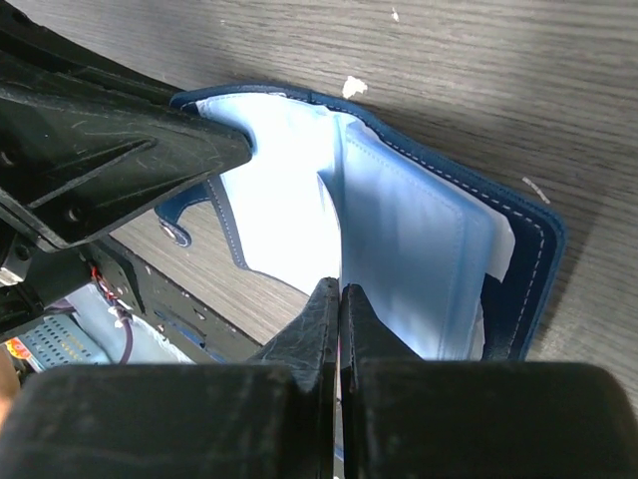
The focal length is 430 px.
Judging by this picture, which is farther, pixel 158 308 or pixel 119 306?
pixel 119 306

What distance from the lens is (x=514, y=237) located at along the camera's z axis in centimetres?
11.5

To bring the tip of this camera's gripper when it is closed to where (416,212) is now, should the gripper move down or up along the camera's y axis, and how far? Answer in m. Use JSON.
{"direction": "up", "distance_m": 0.026}

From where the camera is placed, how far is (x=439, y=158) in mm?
126

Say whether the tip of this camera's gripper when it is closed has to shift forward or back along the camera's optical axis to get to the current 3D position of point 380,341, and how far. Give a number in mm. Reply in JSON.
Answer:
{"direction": "back", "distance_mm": 60}

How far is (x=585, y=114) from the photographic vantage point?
0.096m

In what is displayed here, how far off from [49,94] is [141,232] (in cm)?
22.8

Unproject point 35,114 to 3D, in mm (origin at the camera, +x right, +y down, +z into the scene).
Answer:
(-89, -39, 141)

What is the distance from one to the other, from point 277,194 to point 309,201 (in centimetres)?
1.7

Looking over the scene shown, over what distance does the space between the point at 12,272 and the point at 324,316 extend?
122 millimetres

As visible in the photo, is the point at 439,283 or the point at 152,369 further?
the point at 439,283

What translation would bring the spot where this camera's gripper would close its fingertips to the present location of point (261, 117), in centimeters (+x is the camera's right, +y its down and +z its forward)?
(-2.9, -6.4, 1.6)

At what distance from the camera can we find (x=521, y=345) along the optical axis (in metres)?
0.129

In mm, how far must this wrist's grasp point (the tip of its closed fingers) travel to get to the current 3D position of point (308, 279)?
57

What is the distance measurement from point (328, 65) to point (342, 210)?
0.049 metres

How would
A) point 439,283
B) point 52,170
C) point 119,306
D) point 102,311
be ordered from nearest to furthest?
point 439,283 → point 52,170 → point 119,306 → point 102,311

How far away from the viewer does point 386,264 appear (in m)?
0.151

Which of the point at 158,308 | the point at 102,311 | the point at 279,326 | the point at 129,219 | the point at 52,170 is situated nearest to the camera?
the point at 52,170

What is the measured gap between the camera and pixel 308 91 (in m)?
0.152

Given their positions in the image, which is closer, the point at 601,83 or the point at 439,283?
the point at 601,83

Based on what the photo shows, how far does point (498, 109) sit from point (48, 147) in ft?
0.472

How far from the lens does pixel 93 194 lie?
0.555ft

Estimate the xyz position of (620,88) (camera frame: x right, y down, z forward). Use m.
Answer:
(0.066, -0.033, 0.089)

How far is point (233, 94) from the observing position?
0.163 m

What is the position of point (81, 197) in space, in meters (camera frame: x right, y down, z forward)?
(-0.089, -0.016, 0.168)

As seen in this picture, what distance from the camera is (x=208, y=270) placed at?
0.980ft

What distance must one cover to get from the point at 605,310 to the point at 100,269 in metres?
0.462
